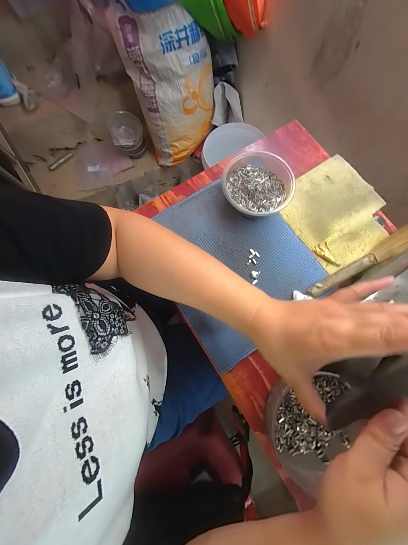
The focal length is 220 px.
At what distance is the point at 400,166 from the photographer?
49.3cm

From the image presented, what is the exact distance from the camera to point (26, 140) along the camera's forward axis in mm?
1014

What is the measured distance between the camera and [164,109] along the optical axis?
808 mm

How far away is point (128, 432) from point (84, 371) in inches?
2.83

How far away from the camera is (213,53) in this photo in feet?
2.816

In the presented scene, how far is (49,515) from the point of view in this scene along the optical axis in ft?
0.483

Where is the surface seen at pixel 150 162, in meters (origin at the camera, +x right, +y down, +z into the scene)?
(-0.250, -0.519, 1.028)

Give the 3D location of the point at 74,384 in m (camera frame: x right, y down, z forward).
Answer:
(-0.117, 0.101, 0.198)

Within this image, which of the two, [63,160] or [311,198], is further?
[63,160]

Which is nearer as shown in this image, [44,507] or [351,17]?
[44,507]

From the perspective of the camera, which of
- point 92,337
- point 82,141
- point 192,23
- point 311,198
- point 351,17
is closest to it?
point 92,337

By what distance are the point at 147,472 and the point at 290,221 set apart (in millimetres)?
670

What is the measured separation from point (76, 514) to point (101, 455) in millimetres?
33

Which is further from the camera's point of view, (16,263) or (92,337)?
(92,337)

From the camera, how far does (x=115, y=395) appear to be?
0.714 feet

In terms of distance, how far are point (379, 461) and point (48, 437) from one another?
0.251m

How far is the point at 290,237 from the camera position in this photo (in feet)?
1.218

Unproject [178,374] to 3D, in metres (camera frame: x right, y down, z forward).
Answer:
(-0.051, 0.206, 0.440)

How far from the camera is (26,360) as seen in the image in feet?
0.543

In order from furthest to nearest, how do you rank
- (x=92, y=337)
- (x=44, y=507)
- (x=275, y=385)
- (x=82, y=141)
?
(x=82, y=141) → (x=275, y=385) → (x=92, y=337) → (x=44, y=507)

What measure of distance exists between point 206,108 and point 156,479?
1191 mm

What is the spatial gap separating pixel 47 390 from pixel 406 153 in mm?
744

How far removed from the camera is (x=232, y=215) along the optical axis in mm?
377
